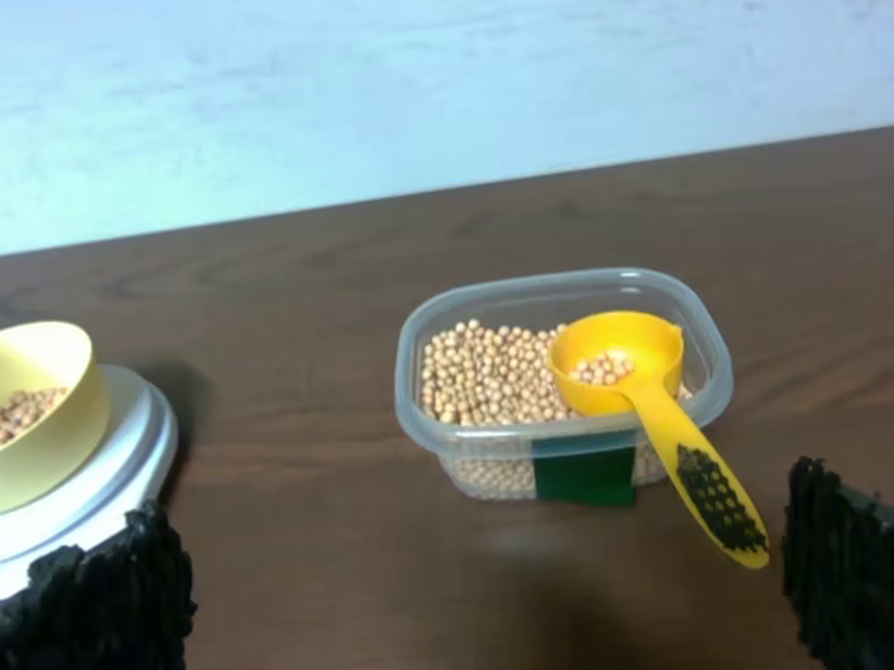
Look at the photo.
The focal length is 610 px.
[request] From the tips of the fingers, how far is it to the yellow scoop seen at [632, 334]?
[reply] 24.1 centimeters.
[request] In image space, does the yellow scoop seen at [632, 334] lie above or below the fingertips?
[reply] Above.
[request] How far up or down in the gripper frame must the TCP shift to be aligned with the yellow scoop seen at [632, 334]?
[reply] Down: 6.1 centimeters.
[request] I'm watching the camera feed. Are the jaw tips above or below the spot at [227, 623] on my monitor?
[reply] Above.
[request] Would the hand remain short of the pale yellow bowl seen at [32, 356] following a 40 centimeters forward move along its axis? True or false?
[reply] False.
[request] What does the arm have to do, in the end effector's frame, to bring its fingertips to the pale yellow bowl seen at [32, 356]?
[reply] Left: 26.4 centimeters; down: 9.4 centimeters; forward: 25.2 centimeters.
